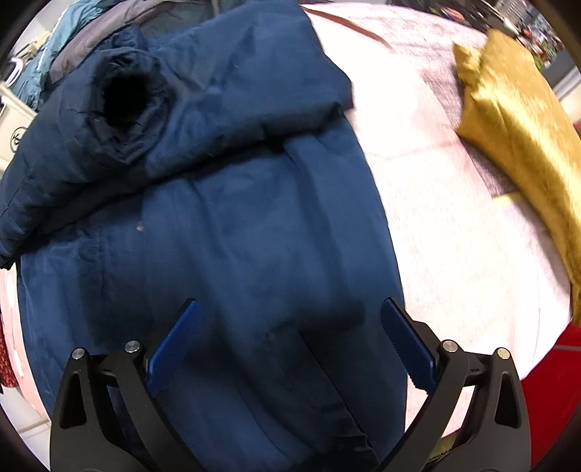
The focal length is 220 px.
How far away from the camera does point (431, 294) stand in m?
0.139

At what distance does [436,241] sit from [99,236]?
0.971 feet

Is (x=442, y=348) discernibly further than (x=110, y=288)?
No

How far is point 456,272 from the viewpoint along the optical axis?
0.456 ft

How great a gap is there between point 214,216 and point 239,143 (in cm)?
5.4

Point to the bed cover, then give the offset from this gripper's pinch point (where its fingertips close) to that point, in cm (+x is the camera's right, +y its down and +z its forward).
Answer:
(454,236), offset (13.3, -3.6, 1.4)

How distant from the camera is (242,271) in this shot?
0.136 metres

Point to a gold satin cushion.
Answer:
(519, 138)

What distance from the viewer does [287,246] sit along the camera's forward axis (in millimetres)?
137

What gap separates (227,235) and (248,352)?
77mm

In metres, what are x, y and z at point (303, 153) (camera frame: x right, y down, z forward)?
(0.010, -0.056, 0.145)

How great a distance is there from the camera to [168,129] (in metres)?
0.139

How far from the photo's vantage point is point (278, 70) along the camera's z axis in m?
0.132

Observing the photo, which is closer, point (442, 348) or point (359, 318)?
point (442, 348)

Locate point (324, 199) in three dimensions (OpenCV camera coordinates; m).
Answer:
(0.022, -0.023, 0.137)

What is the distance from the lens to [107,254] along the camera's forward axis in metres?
0.151

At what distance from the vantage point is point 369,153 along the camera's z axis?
0.160 m

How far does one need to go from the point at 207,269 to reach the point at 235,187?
0.195 feet
